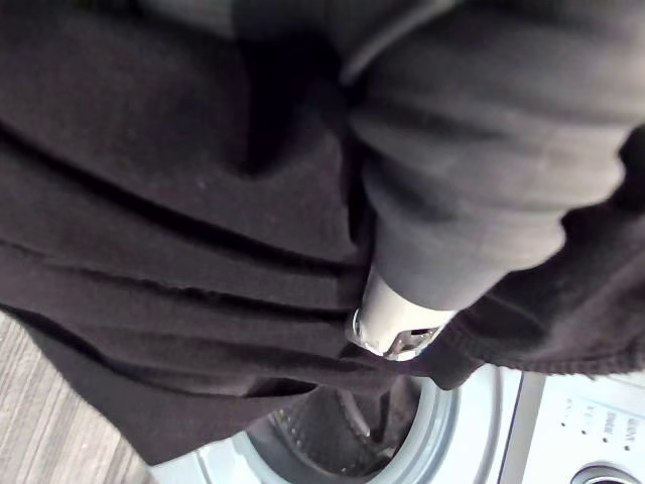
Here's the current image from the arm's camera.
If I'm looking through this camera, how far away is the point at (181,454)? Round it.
5 inches
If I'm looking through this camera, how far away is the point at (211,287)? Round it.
3 inches
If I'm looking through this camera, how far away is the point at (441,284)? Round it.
3 inches
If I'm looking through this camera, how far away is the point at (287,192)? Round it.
3 inches
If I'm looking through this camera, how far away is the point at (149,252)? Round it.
3 inches
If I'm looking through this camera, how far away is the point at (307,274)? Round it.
3 inches
